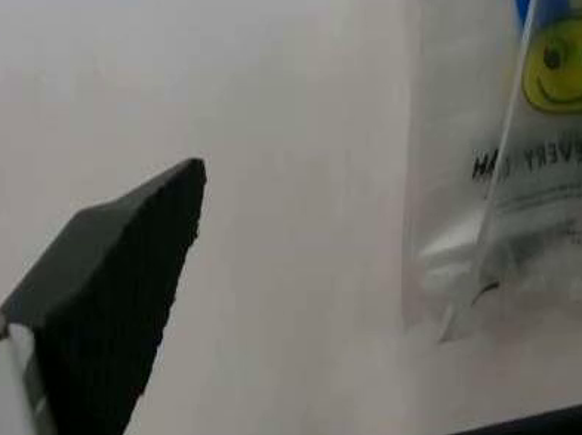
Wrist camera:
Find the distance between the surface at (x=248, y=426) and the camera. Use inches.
20.2
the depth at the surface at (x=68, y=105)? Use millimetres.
399
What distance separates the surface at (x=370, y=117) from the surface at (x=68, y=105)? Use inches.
9.6
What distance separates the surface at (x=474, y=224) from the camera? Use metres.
0.390
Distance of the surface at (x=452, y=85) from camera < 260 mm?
No.
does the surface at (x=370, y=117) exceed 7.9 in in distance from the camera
Yes.
